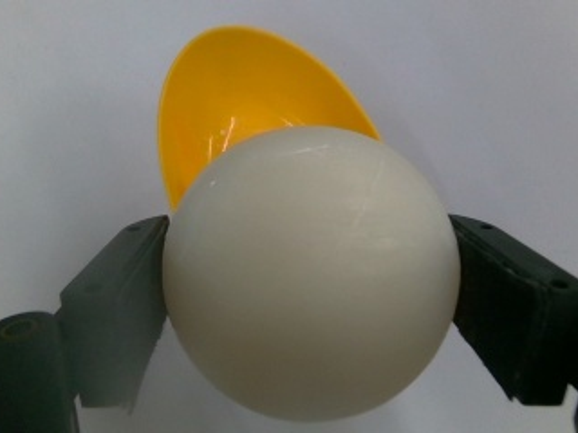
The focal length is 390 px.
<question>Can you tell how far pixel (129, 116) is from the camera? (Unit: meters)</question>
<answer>Depth: 0.187 m.</answer>
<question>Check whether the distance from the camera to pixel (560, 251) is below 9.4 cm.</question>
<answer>no</answer>
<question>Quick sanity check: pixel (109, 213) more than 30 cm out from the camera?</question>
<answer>no</answer>
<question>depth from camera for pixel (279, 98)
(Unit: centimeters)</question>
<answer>Roughly 15.0 cm.</answer>
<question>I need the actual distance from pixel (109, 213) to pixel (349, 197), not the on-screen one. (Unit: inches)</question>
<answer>approx 5.9 in</answer>
